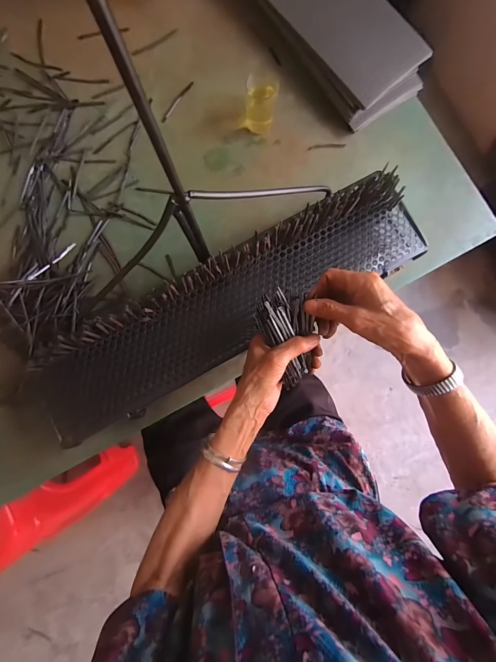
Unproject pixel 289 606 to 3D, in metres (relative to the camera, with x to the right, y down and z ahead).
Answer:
(0.032, 0.213, 0.221)

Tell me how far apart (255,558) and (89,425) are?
27.5 cm

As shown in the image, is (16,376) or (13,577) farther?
(13,577)

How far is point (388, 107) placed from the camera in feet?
1.67

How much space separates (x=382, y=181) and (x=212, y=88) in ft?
1.26

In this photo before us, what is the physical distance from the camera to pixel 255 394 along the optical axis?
336 mm

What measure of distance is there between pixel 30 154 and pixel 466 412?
0.78 m

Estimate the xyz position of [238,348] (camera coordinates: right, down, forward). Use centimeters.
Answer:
(-1.3, 2.6, 41.9)

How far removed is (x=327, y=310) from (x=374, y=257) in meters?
0.17

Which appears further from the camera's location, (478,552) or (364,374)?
(364,374)

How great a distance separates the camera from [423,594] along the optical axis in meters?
0.22

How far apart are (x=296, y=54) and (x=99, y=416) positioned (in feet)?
2.31

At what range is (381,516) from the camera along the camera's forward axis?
31.3 centimetres

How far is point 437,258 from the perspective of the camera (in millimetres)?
537

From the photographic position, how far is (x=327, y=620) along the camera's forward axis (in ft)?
0.69

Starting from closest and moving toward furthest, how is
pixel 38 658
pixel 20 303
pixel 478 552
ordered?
pixel 478 552 < pixel 20 303 < pixel 38 658

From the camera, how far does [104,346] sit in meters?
0.42

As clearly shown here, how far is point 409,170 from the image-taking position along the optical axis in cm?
53.6

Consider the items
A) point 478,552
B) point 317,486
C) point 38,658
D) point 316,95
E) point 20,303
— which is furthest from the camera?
point 38,658

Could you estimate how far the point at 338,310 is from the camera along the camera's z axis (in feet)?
1.05

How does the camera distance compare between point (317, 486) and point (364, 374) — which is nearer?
point (317, 486)

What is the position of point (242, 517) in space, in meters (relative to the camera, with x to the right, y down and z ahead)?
(-0.007, 0.227, 0.349)

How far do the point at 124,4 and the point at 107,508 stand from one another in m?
1.35
